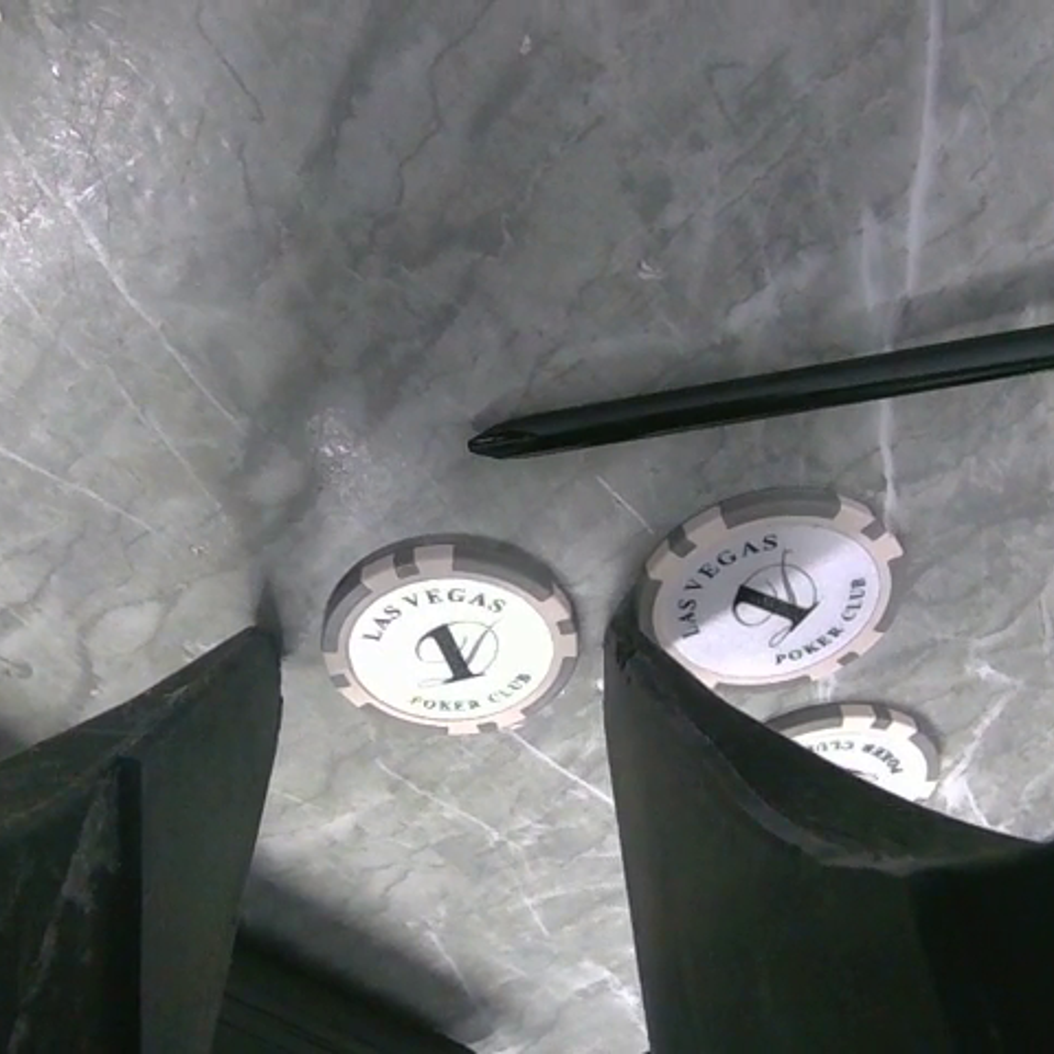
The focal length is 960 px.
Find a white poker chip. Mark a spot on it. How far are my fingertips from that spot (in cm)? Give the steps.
Where the fingertips would meet: at (435, 643), depth: about 14.9 cm
White poker chip: at (451, 626), depth: about 14.7 cm
Ahead = object depth - fingertip depth = 14.7 - 14.9 = -0.2 cm
Right of the fingertips: about 0.3 cm
Down from the fingertips: about -0.3 cm
Straight-line distance = sqrt(ahead^2 + right^2 + down^2) = sqrt((-0.2)^2 + 0.3^2 + (-0.3)^2) = 0.5 cm
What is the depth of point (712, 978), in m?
0.08
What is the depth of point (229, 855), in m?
0.12
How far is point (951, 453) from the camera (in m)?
0.13
